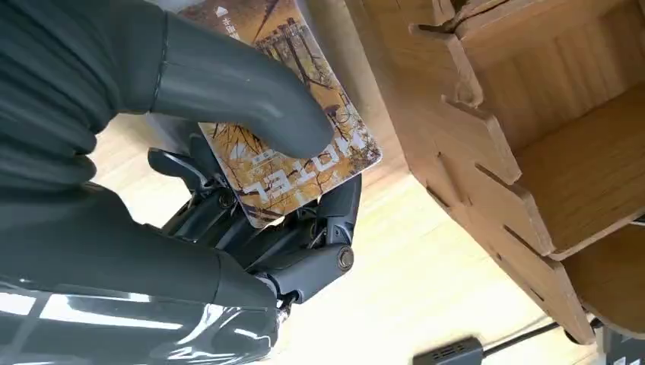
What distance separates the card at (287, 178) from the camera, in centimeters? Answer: Estimated at 12.2 centimeters.
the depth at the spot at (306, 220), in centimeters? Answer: I'd estimate 13.6 centimeters.
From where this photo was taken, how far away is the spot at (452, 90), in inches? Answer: Roughly 4.2 inches from the viewpoint.
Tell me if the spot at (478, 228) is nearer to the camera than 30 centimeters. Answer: Yes.
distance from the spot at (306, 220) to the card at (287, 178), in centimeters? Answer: Around 2.3 centimeters.
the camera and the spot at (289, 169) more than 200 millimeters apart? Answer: No.
